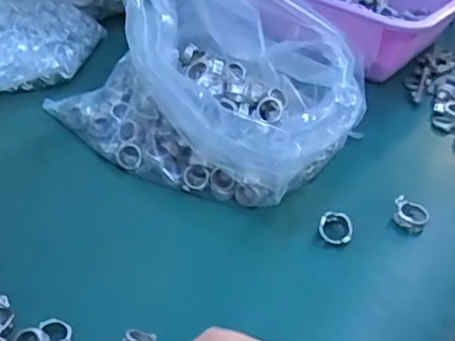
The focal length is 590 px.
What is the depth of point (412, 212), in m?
0.453
